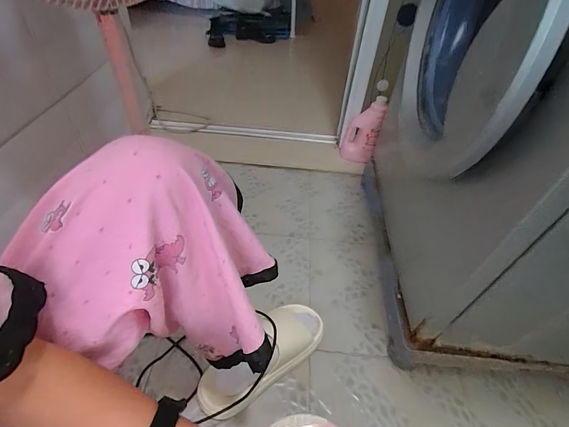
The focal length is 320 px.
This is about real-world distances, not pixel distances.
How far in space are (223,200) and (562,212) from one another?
1.190ft

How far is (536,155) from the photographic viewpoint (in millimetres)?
411

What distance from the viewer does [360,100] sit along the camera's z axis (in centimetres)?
130.9

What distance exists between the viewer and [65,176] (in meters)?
0.286

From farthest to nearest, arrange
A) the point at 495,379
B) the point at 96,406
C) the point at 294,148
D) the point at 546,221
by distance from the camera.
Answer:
the point at 294,148, the point at 495,379, the point at 546,221, the point at 96,406

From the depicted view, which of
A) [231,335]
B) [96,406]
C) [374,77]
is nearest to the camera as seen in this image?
[96,406]

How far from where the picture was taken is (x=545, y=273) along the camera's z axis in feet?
1.369

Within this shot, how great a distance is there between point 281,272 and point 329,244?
160 mm

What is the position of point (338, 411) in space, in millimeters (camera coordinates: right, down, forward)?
(101, 370, 604)

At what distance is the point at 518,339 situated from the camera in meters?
0.552

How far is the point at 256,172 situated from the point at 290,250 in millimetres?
357

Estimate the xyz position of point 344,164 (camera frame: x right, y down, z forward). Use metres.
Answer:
(0.214, -0.177, 1.161)

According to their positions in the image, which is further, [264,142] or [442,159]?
[264,142]

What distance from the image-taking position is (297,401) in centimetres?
59.8

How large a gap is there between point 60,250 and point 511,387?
2.608 feet

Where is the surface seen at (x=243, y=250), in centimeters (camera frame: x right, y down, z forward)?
(-5.2, 4.8, 41.1)

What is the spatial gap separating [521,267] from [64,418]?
513mm

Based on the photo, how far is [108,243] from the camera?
0.281 m

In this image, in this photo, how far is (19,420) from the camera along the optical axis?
24.5 cm

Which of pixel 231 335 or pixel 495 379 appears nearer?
pixel 231 335

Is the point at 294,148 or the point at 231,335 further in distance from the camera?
the point at 294,148

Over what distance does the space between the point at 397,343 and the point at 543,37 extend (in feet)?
1.764

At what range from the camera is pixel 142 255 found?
289 mm
